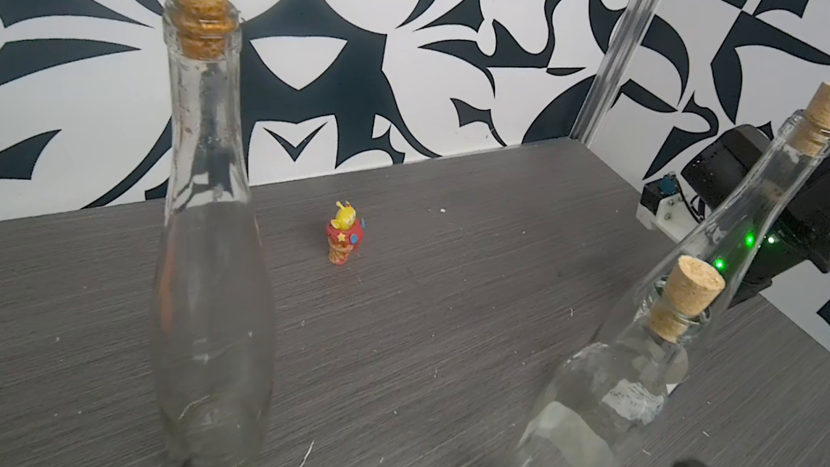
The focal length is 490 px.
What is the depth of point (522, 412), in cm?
47.3
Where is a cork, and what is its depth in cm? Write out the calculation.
Location: (693, 287)
Edge pixels: (663, 336), (708, 262)
Span in the image = √((708 - 663)² + (336 - 262)²) = 87 px
True span ≈ 3.9 cm
Distance from the camera = focal length · true span / span in the image = 490 · 3.9 / 87 = 22.0 cm
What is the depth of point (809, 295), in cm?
72.6
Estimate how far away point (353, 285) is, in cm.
54.0
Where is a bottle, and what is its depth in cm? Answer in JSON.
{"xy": [215, 305], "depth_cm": 26.4}
